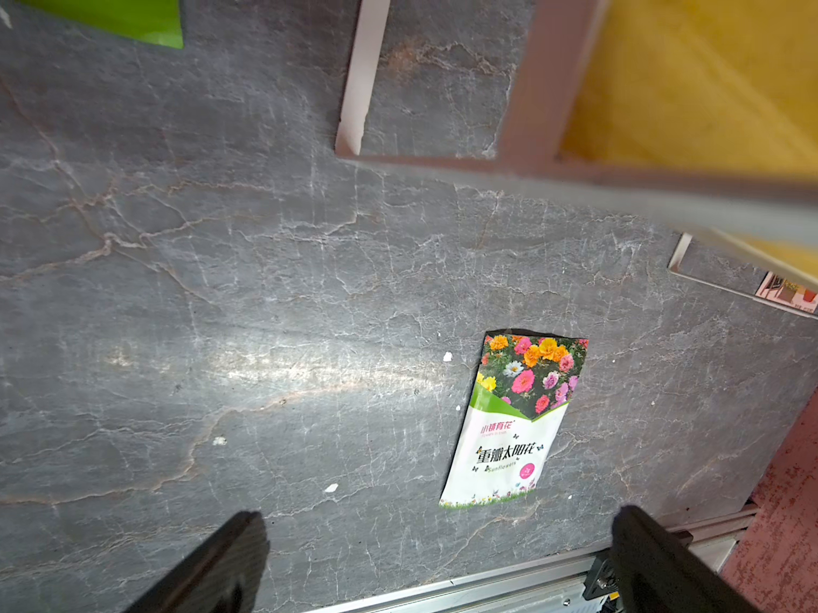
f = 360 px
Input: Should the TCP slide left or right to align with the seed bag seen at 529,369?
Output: right
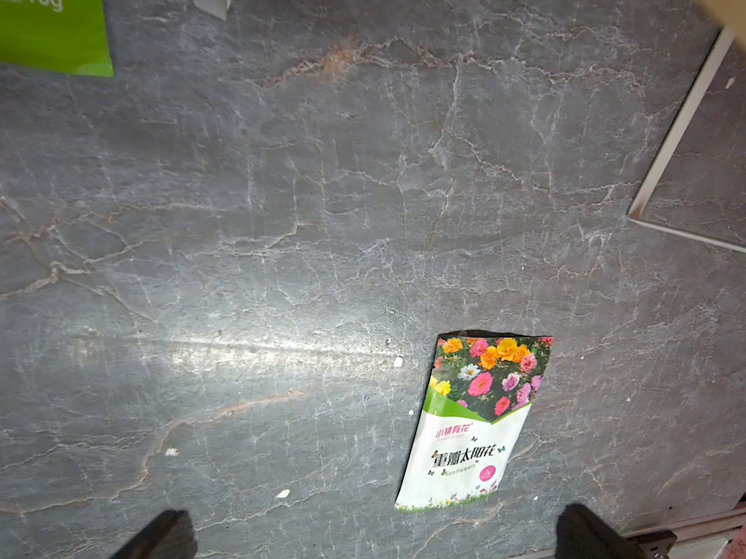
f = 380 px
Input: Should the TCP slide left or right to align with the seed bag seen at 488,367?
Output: right
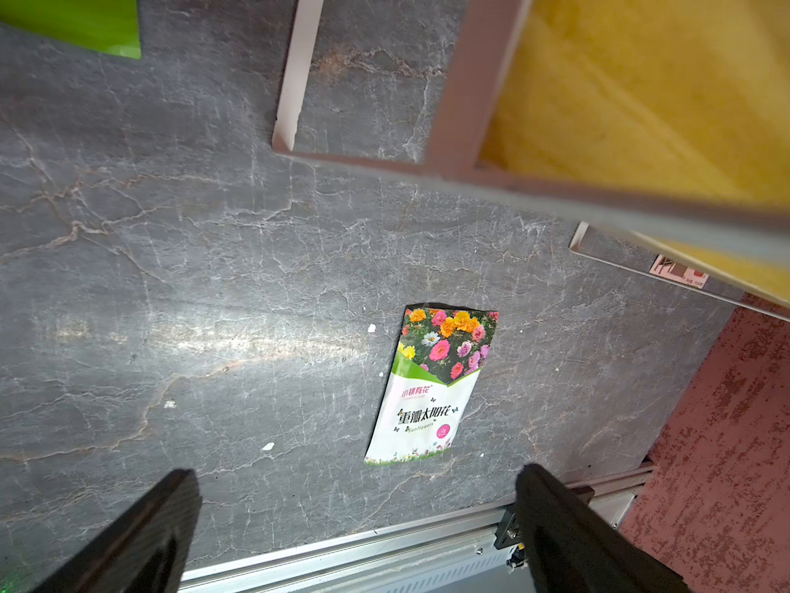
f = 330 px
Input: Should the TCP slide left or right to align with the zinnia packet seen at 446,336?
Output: right
